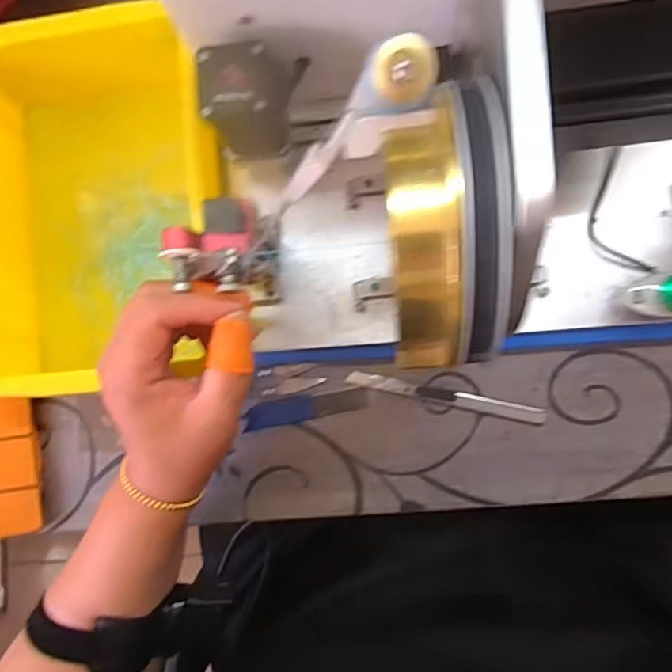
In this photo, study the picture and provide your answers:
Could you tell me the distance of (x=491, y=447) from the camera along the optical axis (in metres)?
0.380

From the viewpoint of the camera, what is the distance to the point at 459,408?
1.260 ft

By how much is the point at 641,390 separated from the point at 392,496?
0.189 meters

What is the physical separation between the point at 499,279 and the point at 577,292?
0.197m

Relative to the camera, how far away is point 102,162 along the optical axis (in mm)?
470

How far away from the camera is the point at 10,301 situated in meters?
0.389

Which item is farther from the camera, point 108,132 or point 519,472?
point 108,132

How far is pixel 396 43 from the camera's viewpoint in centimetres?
19.8

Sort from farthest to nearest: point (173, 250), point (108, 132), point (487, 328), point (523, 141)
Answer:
point (108, 132)
point (173, 250)
point (487, 328)
point (523, 141)

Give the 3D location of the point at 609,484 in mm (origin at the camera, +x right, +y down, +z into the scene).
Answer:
(191, 104, 369)

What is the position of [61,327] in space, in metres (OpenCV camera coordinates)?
(-0.225, -0.006, 0.433)

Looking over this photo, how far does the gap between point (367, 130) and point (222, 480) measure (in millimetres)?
280

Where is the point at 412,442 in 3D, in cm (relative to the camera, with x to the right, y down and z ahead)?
(5.6, 7.9, 38.7)

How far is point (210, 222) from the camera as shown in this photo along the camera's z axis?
0.940 feet

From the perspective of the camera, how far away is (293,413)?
0.399m

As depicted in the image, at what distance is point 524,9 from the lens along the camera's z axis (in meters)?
0.188

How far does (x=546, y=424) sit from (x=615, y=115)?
197 mm

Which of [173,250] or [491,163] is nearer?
[491,163]

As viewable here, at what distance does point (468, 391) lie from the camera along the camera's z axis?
1.262 ft

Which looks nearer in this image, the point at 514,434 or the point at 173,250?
the point at 173,250

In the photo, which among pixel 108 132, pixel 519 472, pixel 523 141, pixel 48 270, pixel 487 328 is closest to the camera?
pixel 523 141

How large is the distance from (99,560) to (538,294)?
0.332 m

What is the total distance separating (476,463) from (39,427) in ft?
1.129
